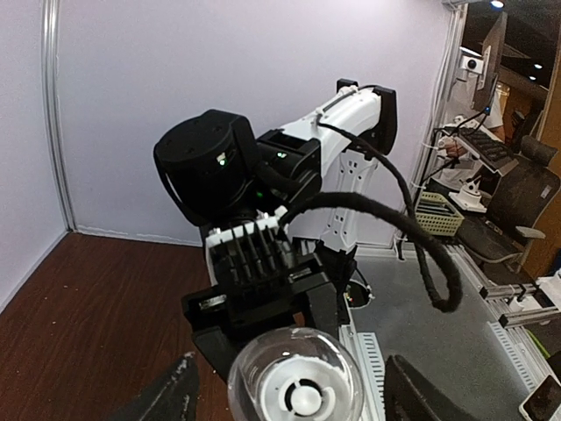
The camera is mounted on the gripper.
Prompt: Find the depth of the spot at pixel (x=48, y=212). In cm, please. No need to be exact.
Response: 65 cm or so.

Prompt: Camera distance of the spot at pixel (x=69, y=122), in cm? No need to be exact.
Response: That's 62 cm.

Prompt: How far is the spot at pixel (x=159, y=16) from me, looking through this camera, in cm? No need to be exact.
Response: About 53 cm.

